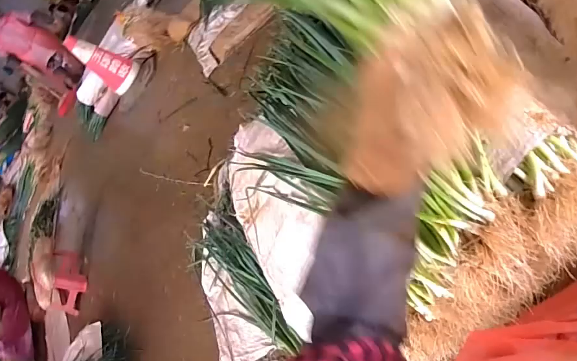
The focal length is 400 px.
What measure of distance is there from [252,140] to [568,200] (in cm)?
72.4

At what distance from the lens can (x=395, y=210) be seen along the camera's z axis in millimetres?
313

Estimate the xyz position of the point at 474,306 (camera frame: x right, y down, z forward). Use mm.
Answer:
(242, 164, 462)

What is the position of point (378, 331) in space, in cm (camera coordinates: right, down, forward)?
(7.5, 13.0, 31.9)

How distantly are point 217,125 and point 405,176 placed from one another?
1505 millimetres

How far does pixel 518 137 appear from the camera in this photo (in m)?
0.471

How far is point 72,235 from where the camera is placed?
8.732 feet

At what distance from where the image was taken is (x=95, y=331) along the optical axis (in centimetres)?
171.9

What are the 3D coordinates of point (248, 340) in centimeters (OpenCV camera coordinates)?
(-13.9, 47.6, 115.0)

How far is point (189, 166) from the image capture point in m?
1.783

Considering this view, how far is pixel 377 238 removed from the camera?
31.6 centimetres

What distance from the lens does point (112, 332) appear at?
5.598ft

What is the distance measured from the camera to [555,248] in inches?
17.61

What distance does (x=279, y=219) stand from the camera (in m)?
0.896
